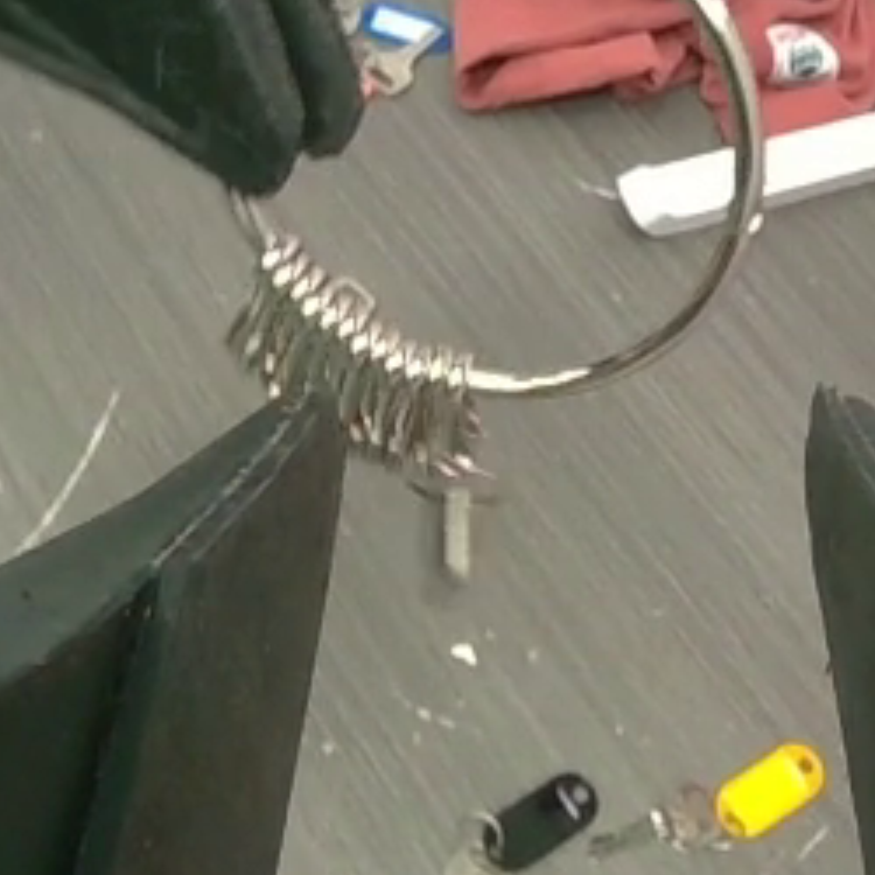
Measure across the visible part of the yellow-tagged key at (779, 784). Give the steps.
Real size ≈ 4.7 cm
Edge pixels: (723, 821), (820, 759)
Size in the image = √((820 - 723)² + (821 - 759)²) = 115 px
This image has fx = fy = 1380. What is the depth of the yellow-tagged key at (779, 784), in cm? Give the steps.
Distance = focal length × real size / size in the image = 1380 × 4.7 / 115 = 56.4 cm
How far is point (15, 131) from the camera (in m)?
0.640
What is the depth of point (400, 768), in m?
0.517
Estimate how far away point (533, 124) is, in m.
0.699
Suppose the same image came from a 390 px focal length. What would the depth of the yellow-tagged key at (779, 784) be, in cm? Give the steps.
Distance = focal length × real size / size in the image = 390 × 4.7 / 115 = 15.9 cm
